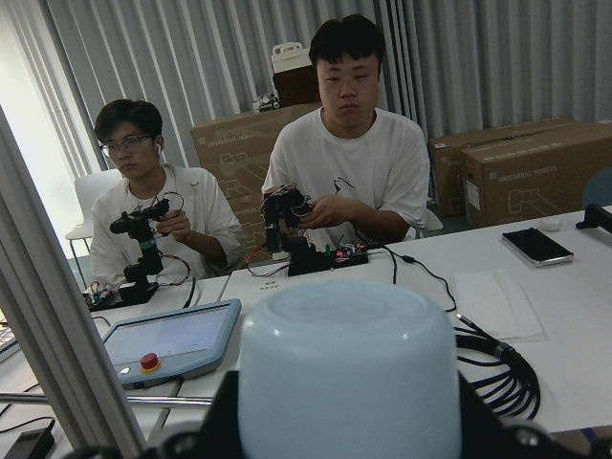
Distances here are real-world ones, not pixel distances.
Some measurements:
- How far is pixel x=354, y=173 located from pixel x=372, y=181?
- 0.06 m
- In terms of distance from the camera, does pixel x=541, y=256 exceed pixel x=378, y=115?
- no
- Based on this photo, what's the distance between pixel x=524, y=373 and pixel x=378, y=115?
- 0.93 m
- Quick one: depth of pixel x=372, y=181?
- 1.39 m
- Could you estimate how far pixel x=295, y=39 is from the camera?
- 2.98 m
